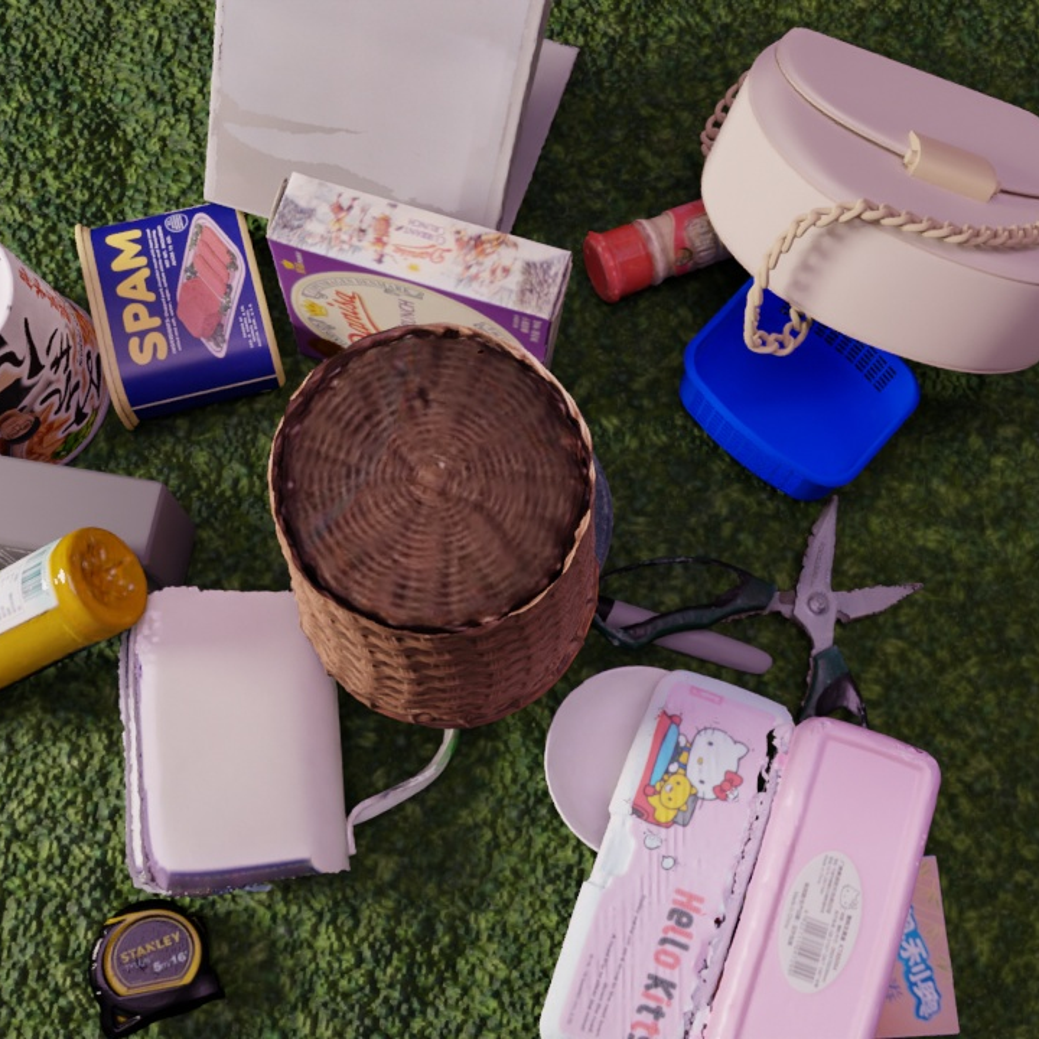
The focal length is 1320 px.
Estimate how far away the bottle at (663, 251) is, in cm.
77.3
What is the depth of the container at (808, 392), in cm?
74.1
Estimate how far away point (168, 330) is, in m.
0.719
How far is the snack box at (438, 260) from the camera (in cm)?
70.3
